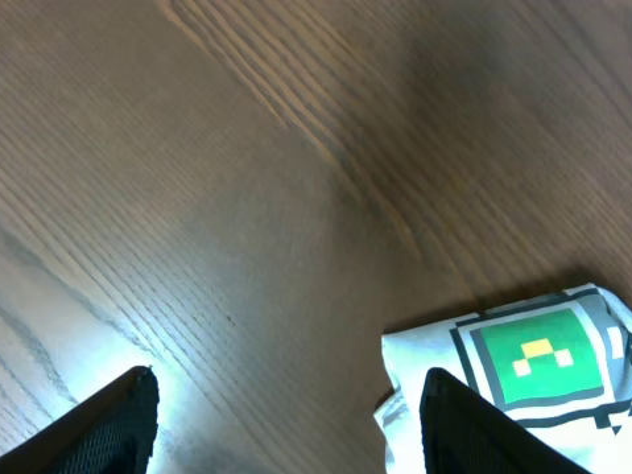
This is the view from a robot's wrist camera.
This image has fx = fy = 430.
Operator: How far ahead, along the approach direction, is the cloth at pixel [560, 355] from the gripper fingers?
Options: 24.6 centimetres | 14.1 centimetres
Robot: 14.1 centimetres
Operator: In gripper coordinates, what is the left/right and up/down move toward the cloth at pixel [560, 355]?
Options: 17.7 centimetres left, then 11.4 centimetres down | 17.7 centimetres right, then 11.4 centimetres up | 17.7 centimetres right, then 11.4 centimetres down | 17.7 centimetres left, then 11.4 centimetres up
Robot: 17.7 centimetres right, then 11.4 centimetres down
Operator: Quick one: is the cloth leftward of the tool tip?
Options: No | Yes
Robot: No
